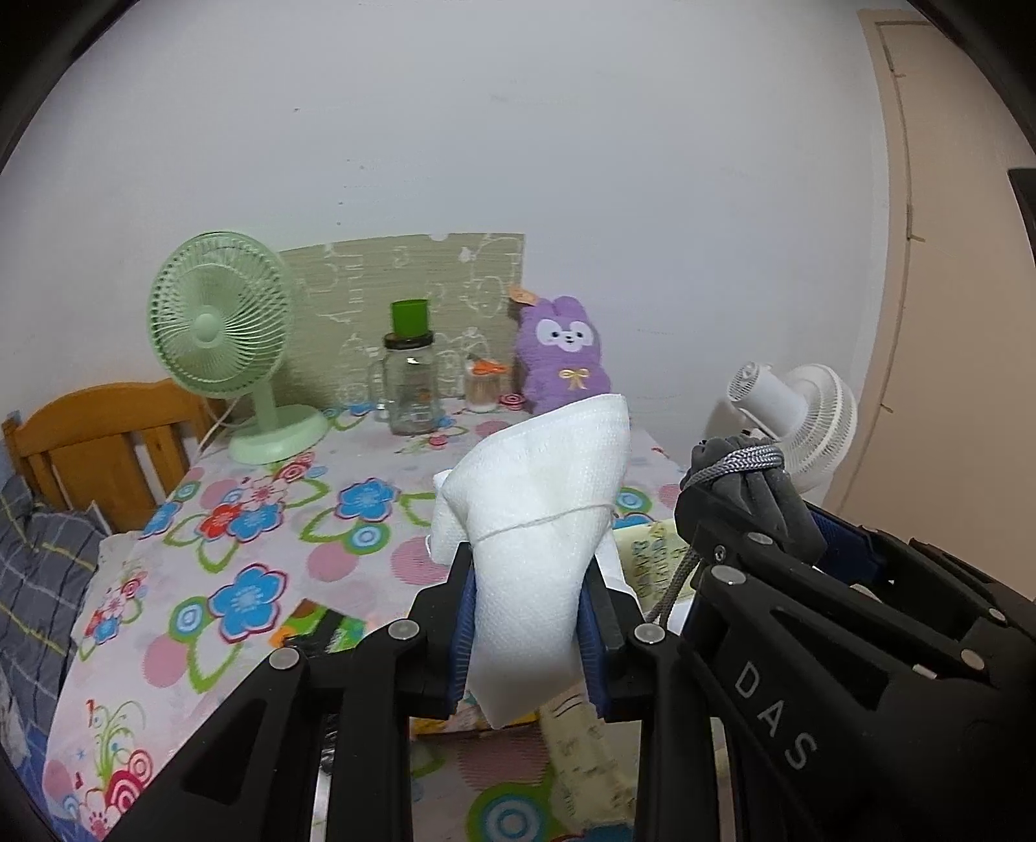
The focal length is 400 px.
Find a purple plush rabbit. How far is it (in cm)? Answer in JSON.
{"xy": [559, 343], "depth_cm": 58.2}
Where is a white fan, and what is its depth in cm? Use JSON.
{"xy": [807, 410], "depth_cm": 62.9}
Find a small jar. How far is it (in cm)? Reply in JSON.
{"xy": [484, 375], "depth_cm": 59.8}
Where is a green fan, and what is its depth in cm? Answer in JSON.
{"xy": [221, 296], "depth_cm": 33.0}
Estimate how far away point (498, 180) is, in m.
0.530
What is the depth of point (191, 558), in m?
0.306
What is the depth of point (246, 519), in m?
0.374
